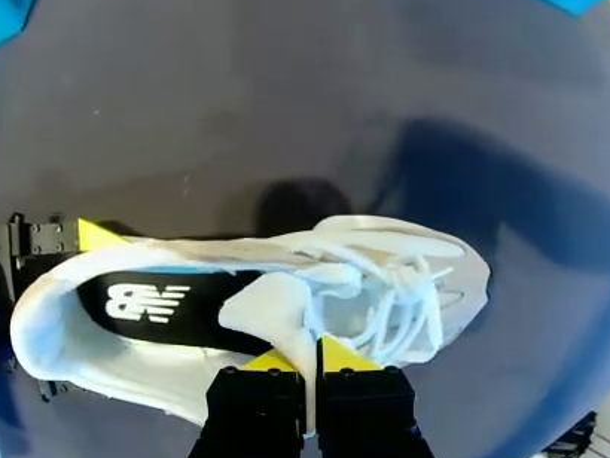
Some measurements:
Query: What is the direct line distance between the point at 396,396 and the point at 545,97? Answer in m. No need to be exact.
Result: 0.36 meters.
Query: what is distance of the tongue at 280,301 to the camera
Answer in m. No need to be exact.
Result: 0.12 meters.
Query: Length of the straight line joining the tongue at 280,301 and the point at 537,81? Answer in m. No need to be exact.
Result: 0.36 meters.
